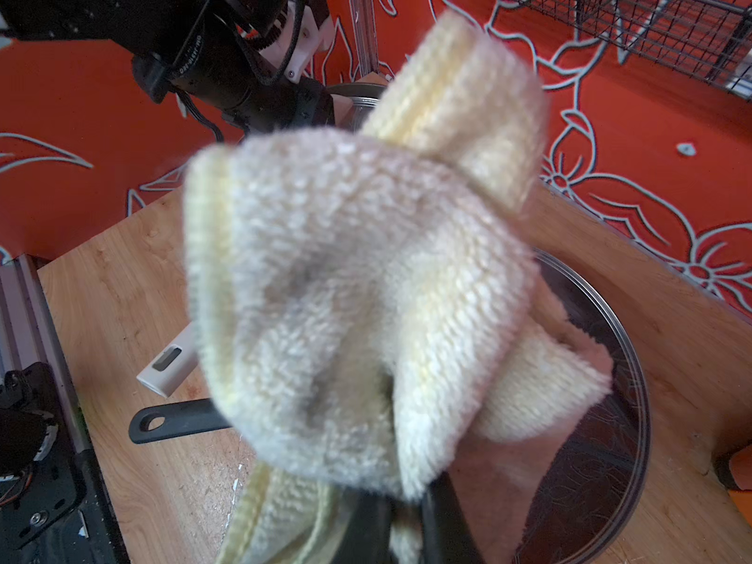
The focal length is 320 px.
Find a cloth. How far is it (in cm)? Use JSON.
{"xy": [367, 287], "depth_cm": 6.3}
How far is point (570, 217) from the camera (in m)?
0.515
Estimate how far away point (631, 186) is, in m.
0.461
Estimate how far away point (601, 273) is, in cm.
46.3
